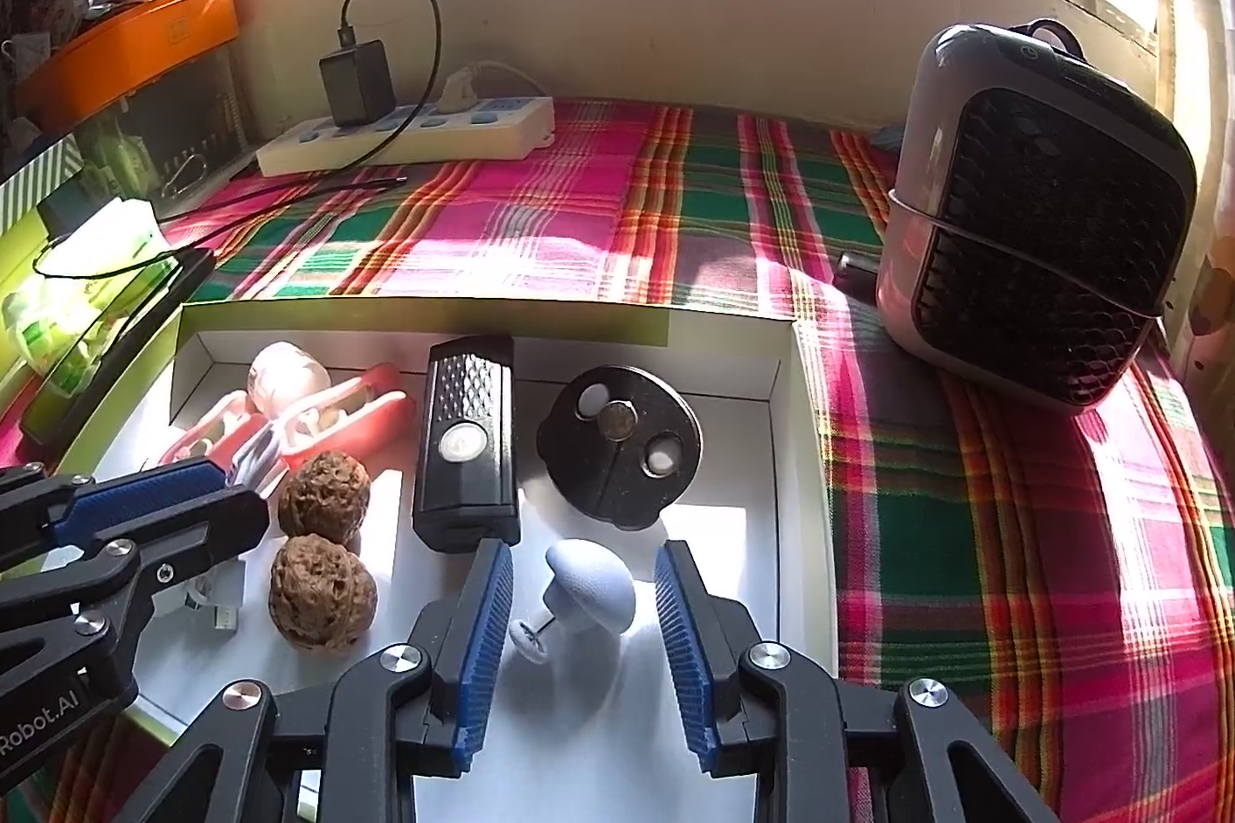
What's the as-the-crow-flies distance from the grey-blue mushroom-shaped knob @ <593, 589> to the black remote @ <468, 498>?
Estimated: 4.1 cm.
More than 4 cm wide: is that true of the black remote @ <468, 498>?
no
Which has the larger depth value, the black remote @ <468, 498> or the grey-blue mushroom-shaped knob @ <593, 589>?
Probably the black remote.
